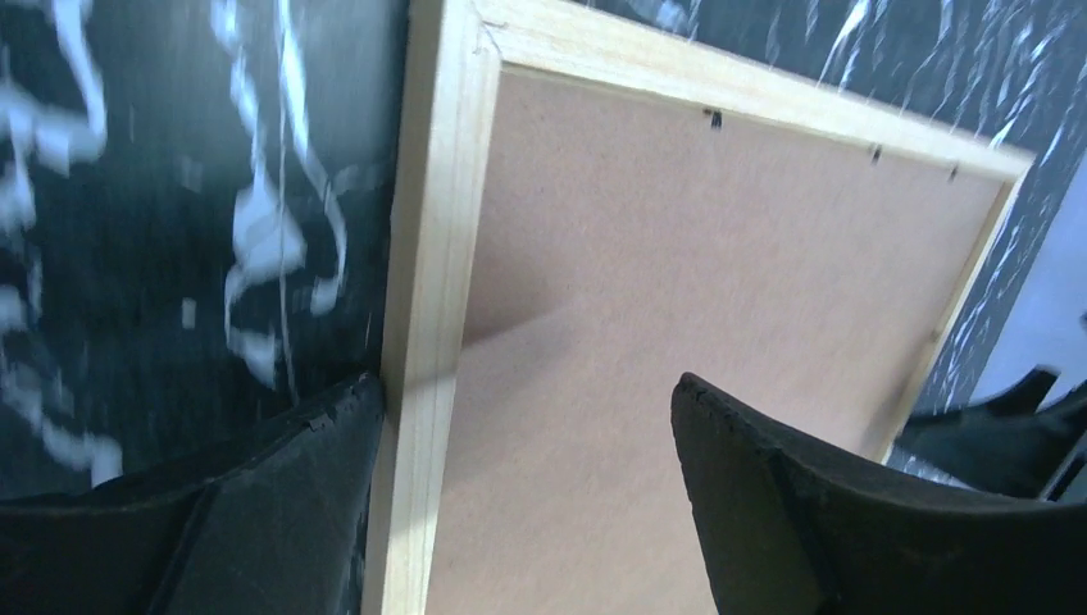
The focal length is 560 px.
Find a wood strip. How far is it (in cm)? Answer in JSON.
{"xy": [450, 82], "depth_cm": 11.8}
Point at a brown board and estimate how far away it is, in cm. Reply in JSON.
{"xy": [741, 253], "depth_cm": 22.2}
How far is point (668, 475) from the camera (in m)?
0.263
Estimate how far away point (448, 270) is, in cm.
13.7
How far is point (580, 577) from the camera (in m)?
0.253
